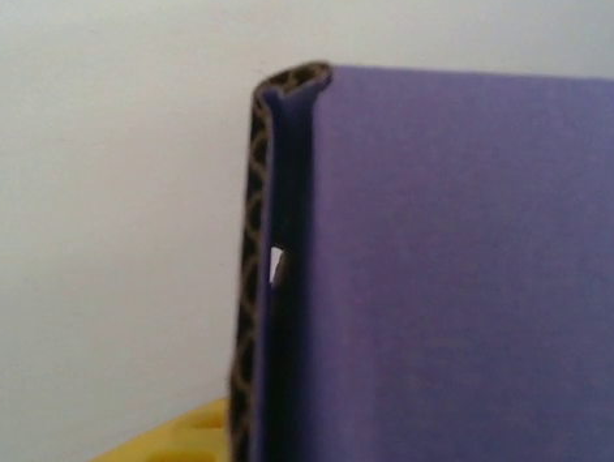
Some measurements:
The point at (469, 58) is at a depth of twenty centimetres.
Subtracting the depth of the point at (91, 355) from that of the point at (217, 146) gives three centimetres.
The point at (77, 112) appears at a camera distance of sixteen centimetres.
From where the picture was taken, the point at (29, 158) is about fifteen centimetres away.
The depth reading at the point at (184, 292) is fourteen centimetres.
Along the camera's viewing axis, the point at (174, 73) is seventeen centimetres out.
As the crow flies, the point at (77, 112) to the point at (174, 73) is four centimetres.
